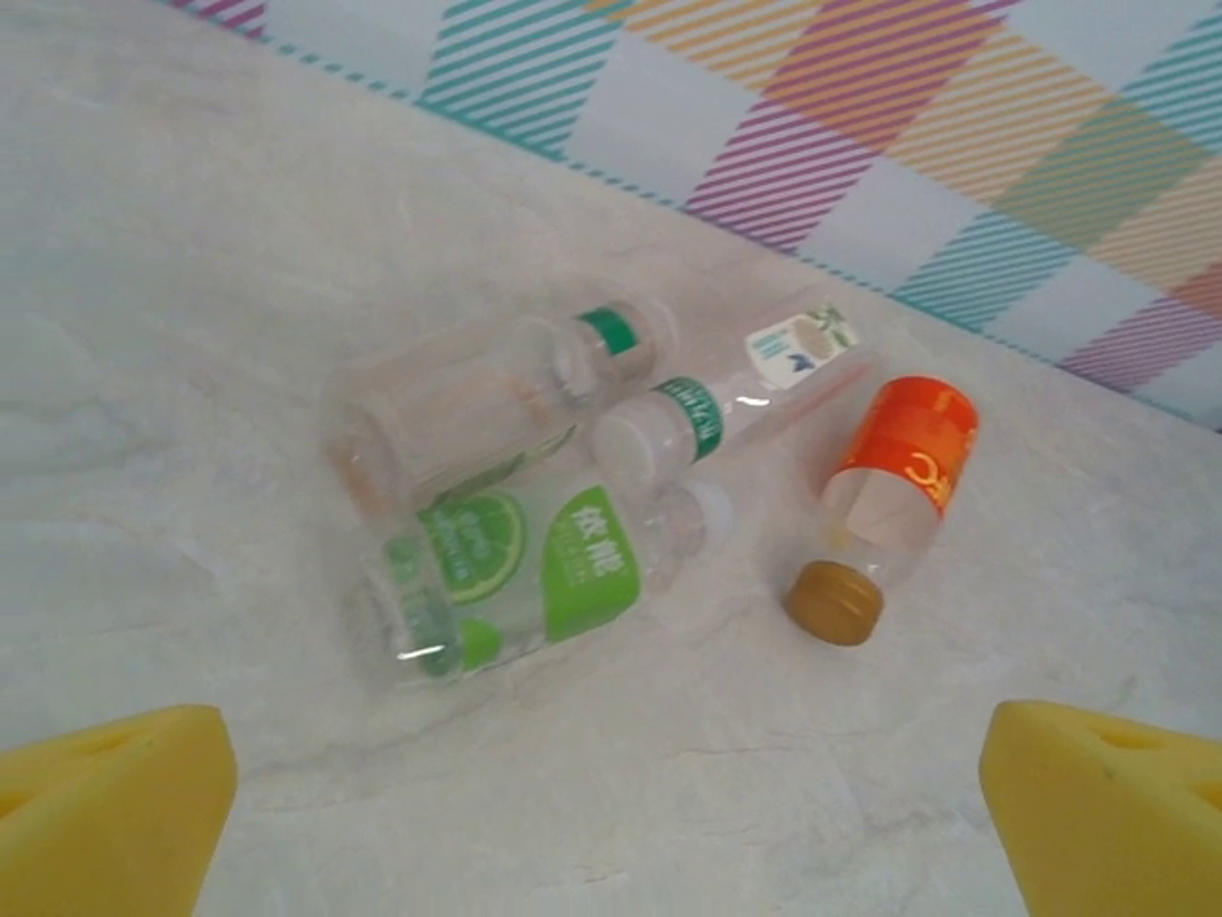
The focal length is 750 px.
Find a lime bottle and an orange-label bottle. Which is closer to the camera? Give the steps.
Lime bottle: pixel (499, 574), depth ≈ 25.0 cm
Orange-label bottle: pixel (919, 428), depth ≈ 37.6 cm
Compare the depths: 25.0 < 37.6
Closer: lime bottle
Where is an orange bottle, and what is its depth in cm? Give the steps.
Pixel: (884, 497)
Opposite edges: (829, 479), (933, 540)
Span in pixels = √((933 − 829)² + (540 − 479)²) = 121 px
Physical span ≈ 5.6 cm
Depth = focal length × physical span ÷ span in pixels = 750 × 5.6 ÷ 121 = 34.7 cm
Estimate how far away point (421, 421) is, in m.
0.277
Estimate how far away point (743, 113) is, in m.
0.433
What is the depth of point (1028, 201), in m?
0.474
